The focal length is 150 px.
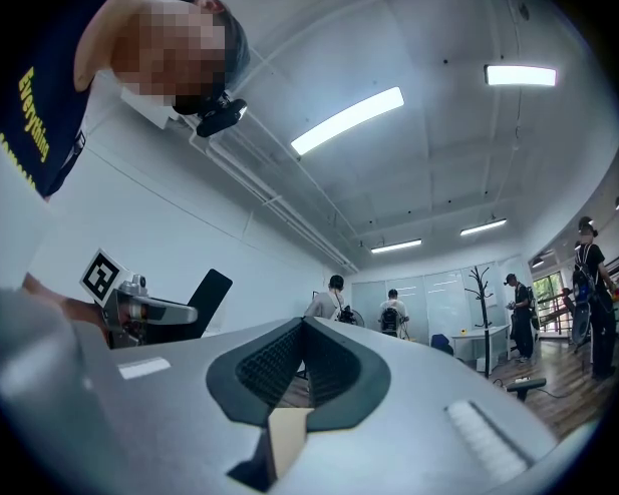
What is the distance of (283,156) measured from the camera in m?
2.334

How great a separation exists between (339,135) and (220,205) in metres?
2.154

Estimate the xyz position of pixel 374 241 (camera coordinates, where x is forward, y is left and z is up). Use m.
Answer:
(4.579, -2.061, 0.169)

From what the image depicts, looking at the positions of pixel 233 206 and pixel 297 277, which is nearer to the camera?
pixel 233 206

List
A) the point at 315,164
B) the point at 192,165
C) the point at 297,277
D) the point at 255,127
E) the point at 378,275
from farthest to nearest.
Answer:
the point at 378,275
the point at 297,277
the point at 315,164
the point at 255,127
the point at 192,165

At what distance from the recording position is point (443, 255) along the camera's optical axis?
3461 millimetres

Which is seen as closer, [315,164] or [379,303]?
[315,164]

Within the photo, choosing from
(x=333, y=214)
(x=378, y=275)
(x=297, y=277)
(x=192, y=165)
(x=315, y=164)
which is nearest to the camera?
(x=192, y=165)

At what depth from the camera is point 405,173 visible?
8.275 ft

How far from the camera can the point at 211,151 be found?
1.442 metres

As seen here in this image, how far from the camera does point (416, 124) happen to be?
1662mm

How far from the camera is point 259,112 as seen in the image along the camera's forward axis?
1.727 metres

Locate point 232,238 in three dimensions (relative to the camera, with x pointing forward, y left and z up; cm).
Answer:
(205.9, 112.6, 12.1)

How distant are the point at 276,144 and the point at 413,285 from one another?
15.212 feet

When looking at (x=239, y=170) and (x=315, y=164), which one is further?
(x=315, y=164)

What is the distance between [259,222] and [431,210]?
404.7 cm

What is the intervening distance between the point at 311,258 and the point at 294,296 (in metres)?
1.056

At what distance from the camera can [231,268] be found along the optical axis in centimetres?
196.5

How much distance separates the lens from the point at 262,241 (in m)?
2.505

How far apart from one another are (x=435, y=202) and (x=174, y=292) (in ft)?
16.931

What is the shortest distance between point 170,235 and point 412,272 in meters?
5.243

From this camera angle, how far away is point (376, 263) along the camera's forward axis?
4577 mm

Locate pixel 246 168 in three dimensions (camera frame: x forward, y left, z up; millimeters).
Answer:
(1715, 806, 1007)
